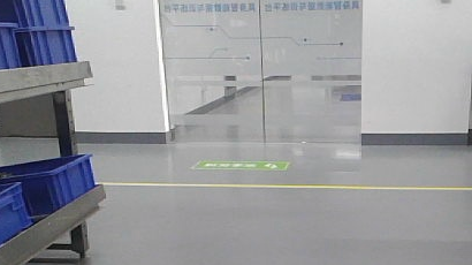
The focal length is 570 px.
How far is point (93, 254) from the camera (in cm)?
272.1
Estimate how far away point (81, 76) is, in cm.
231.5
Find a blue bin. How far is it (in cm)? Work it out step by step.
Pixel: (42, 45)
Edges: (43, 28), (47, 63)
Size in pixels = √((47 − 43)² + (63 − 28)²) = 35 px
Real size ≈ 12.9 cm
Depth = focal length × real size ÷ size in pixels = 570 × 12.9 ÷ 35 = 210.1 cm
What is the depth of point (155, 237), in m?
2.914
